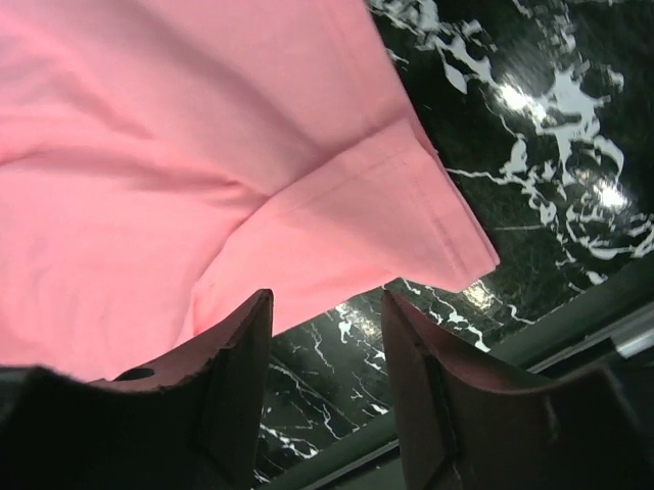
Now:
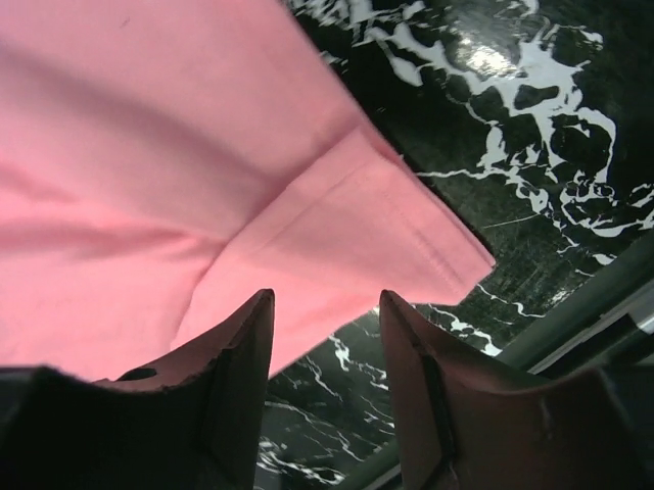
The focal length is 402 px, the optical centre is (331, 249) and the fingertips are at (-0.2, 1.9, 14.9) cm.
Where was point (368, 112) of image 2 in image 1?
[416, 107]
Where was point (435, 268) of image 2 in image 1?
[446, 256]
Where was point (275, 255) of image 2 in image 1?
[309, 217]
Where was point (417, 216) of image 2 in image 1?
[439, 206]
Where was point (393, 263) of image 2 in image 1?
[411, 244]
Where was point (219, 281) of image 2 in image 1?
[252, 233]
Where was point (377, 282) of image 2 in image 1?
[393, 259]
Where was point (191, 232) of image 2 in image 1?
[240, 182]
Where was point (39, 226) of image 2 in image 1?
[110, 154]
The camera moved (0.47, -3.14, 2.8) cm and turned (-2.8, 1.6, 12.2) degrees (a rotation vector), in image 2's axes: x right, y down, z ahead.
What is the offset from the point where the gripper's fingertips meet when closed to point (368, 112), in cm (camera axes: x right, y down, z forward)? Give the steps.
In image 1: (416, 107)
Lens distortion: small
Corrected for the turn = (416, 107) rotated by (2.8, -1.6, -12.2) degrees = (372, 71)
Parallax in y = 71 - 112 = -41 px
Pixels from centre = 71 - 249 = -178 px
Depth = (focal length × move down - pixels from centre × move ahead) / parallax = (402 × (-3.14) - (-178) × 2.8) / (-41) = (-1262.28 - (-498.4)) / (-41) = -763.88 / (-41) = 18.6 cm
Right of the camera = (x - centre x) × depth / focal length = (368 - 331) × 18.6 / 402 = 1.7 cm
Down from the camera = (y - centre y) × depth / focal length = (112 - 249) × 18.6 / 402 = -6.3 cm
Offset = (right, down, depth) - fingertips = (1.7, -6.3, 18.6) - (-0.2, 1.9, 14.9) = (1.9, -8.2, 3.7) cm
Between the fingers? no
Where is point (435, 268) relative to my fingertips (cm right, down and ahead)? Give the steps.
In image 1: (446, 256)
Lens distortion: small
Corrected for the turn = (446, 256) rotated by (2.8, -1.6, -12.2) degrees = (431, 213)
Parallax in y = 213 - 268 = -55 px
Pixels from centre = 213 - 249 = -36 px
Depth = (focal length × move down - pixels from centre × move ahead) / parallax = (402 × (-3.14) - (-36) × 2.8) / (-55) = (-1262.28 - (-100.8)) / (-55) = -1161.48 / (-55) = 21.1 cm
Right of the camera = (x - centre x) × depth / focal length = (435 - 331) × 21.1 / 402 = 5.5 cm
Down from the camera = (y - centre y) × depth / focal length = (268 - 249) × 21.1 / 402 = 1.0 cm
Offset = (right, down, depth) - fingertips = (5.5, 1.0, 21.1) - (-0.2, 1.9, 14.9) = (5.7, -0.9, 6.2) cm
Between the fingers? no
